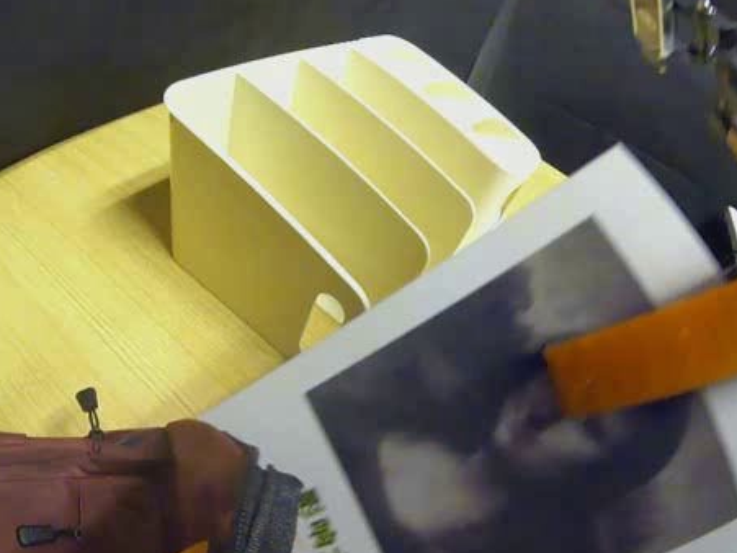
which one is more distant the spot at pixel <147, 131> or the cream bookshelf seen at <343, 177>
spot at pixel <147, 131>
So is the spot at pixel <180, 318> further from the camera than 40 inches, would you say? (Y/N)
N
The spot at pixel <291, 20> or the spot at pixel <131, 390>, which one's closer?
spot at pixel <131, 390>
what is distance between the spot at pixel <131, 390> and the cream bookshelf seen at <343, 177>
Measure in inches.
10.2
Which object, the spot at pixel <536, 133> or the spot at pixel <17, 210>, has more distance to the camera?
spot at pixel <536, 133>
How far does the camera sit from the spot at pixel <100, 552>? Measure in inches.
8.5
